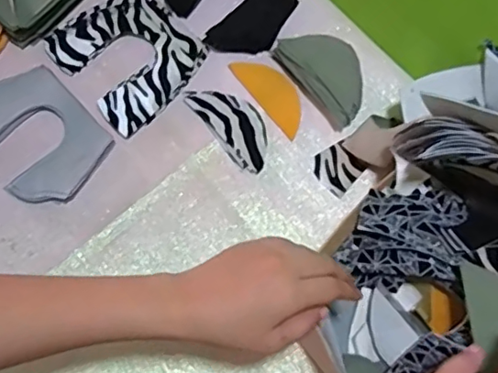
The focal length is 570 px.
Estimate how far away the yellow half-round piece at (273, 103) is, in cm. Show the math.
Edge pixels: (231, 63), (294, 138)
Physical size ≈ 11.4 cm
Size in pixels = √((294 − 231)² + (138 − 63)²) = 98 px
Distance = focal length × physical size ÷ size in pixels = 570 × 11.4 ÷ 98 = 66.3 cm
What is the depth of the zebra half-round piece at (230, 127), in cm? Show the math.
Edge pixels: (189, 91), (257, 174)
Physical size ≈ 12.0 cm
Size in pixels = √((257 − 189)² + (174 − 91)²) = 107 px
Distance = focal length × physical size ÷ size in pixels = 570 × 12.0 ÷ 107 = 63.9 cm
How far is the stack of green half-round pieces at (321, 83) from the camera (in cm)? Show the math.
Edge pixels: (278, 39), (350, 123)
Physical size ≈ 12.6 cm
Size in pixels = √((350 − 278)² + (123 − 39)²) = 111 px
Distance = focal length × physical size ÷ size in pixels = 570 × 12.6 ÷ 111 = 64.7 cm
